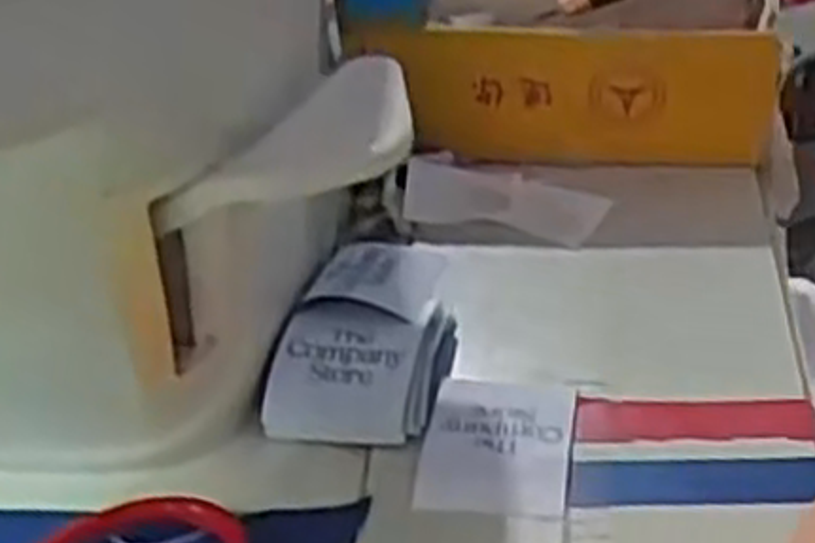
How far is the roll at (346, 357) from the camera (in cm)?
39.0
